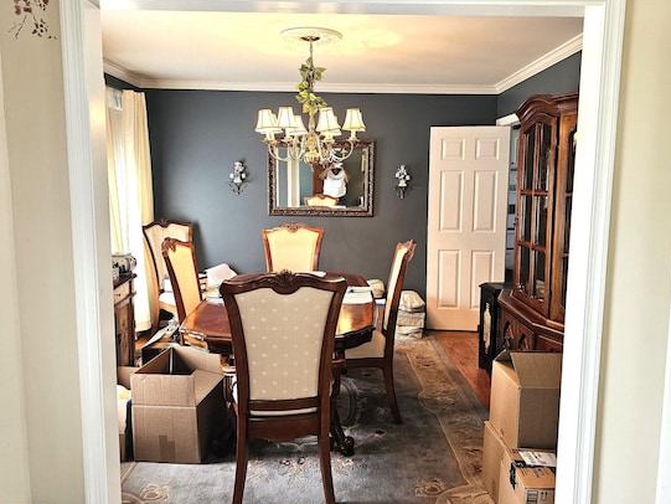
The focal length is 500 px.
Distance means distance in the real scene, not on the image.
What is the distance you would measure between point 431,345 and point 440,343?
0.44 feet

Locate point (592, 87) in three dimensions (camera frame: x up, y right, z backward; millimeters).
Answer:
(493, 770, -1484)

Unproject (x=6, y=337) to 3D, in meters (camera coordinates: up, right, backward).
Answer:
(-0.25, -0.98, -1.54)

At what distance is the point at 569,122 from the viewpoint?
8.69ft

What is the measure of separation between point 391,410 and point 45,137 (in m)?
2.48

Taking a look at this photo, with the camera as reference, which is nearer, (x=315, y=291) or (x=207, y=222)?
(x=315, y=291)

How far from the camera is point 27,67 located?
1.48 meters

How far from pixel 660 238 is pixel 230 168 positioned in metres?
4.22

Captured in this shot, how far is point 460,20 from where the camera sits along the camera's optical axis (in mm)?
2831

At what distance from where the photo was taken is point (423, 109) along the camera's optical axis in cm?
504

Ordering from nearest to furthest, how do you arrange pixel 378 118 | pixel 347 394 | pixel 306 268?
1. pixel 347 394
2. pixel 306 268
3. pixel 378 118

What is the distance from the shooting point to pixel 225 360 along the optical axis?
2.81 meters

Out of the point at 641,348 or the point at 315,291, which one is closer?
the point at 641,348

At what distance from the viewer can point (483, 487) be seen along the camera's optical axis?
2.48 meters

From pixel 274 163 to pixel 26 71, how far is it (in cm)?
365

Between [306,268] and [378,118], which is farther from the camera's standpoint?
[378,118]

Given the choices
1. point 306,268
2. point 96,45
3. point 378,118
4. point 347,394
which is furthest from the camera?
point 378,118

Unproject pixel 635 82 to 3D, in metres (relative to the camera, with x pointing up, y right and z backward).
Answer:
(0.50, 0.89, -1.47)

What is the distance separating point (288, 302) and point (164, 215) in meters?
3.50

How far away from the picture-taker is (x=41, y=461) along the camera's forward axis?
1652 millimetres

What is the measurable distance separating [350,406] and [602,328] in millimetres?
2112

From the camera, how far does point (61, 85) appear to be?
58.4 inches

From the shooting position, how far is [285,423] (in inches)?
90.9
